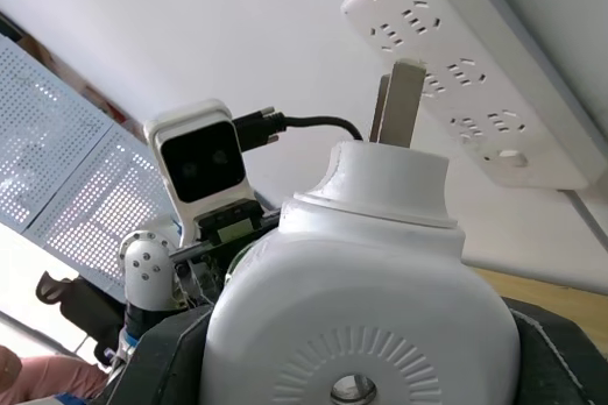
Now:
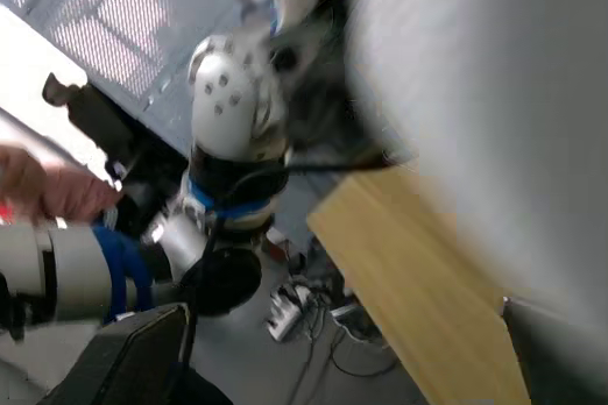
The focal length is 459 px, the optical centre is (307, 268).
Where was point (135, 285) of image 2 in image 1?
out of view
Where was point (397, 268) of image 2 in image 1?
hidden
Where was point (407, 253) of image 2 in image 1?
hidden
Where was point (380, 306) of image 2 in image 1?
out of view
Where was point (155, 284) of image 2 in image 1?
out of view
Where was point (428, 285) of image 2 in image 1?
out of view
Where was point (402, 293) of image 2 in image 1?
out of view
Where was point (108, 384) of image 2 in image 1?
on the gripper
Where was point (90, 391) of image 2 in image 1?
on the gripper
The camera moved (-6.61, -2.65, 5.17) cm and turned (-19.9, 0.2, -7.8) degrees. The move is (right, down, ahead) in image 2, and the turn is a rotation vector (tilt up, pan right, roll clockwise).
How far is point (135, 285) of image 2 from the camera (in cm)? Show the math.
Same point in image 1: out of view, so can't triangulate
Depth ≈ 31.7 cm
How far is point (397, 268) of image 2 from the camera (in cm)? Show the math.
Same point in image 1: hidden, so can't triangulate
Depth ≈ 55.5 cm
